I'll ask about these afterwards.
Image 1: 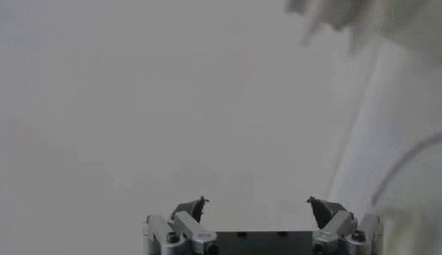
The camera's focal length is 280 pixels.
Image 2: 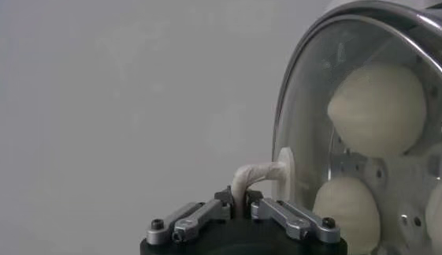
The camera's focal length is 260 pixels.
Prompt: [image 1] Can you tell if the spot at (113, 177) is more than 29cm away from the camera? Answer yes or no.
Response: Yes.

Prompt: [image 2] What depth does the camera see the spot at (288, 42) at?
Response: It's roughly 50.5cm from the lens.

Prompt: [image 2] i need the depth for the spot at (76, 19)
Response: The camera is 47.6cm from the spot at (76, 19).

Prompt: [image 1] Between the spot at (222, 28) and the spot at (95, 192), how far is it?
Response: I get 48.3cm.

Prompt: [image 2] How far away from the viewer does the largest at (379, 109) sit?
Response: Its depth is about 18.6cm.

